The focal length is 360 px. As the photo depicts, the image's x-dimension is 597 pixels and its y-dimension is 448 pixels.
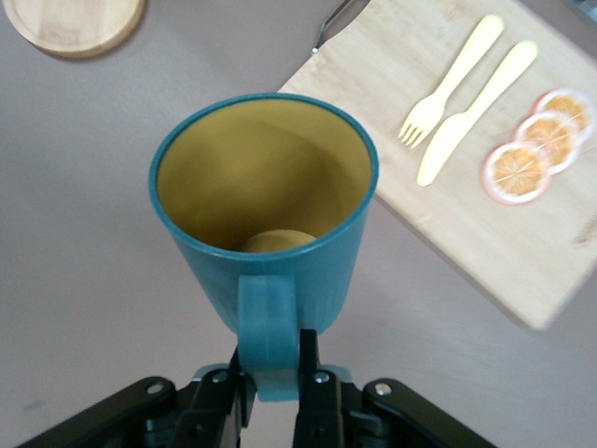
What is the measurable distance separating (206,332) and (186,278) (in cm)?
5.4

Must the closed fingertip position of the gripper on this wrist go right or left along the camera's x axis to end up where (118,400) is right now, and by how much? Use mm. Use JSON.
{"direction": "left", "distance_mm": 43}

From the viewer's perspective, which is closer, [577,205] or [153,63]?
[577,205]

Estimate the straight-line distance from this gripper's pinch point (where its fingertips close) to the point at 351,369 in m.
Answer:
0.193

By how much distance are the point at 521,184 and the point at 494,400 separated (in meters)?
0.203

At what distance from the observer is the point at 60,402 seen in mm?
329

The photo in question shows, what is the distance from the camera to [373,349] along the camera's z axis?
33.7cm

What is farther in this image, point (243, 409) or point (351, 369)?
point (351, 369)

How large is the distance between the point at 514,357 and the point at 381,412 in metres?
0.303

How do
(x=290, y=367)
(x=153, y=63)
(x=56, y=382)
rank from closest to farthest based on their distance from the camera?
(x=290, y=367) < (x=56, y=382) < (x=153, y=63)

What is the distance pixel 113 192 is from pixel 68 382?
0.180 m

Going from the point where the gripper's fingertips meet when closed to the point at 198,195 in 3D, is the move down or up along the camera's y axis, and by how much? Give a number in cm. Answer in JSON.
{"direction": "up", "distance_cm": 7.7}

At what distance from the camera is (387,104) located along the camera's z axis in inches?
13.55

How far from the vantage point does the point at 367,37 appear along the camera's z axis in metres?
0.351

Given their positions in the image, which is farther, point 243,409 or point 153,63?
point 153,63

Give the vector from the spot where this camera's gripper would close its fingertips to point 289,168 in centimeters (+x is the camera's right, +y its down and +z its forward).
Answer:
(0.5, -9.1, 0.9)

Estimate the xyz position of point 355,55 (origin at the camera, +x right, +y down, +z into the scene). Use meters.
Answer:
(0.053, -0.167, 0.349)

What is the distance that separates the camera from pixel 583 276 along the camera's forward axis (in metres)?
0.335

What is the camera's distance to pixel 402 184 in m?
0.338

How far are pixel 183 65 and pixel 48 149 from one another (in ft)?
0.512

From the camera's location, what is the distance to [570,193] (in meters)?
0.337

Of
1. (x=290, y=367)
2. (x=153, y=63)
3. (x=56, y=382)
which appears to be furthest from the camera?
(x=153, y=63)

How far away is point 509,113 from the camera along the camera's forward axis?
34.4 centimetres

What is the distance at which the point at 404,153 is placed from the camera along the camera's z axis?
13.38 inches

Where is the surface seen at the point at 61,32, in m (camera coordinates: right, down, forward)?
(-0.237, -0.193, 0.354)

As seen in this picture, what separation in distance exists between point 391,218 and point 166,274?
0.222 meters

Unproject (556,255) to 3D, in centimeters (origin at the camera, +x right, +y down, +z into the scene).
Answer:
(23.7, 2.5, 33.4)
